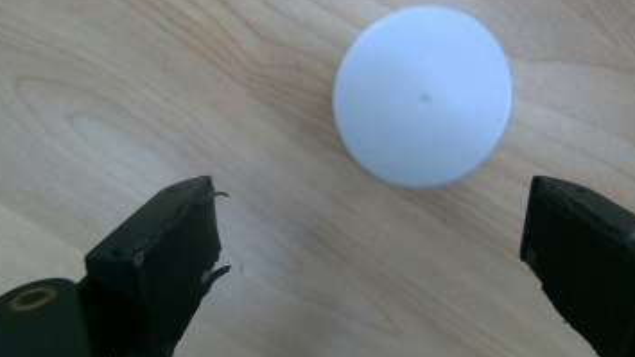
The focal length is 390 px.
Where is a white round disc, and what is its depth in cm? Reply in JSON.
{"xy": [422, 85], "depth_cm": 8.5}
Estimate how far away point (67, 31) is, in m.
0.134
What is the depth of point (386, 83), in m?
0.085
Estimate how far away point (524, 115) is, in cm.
14.0
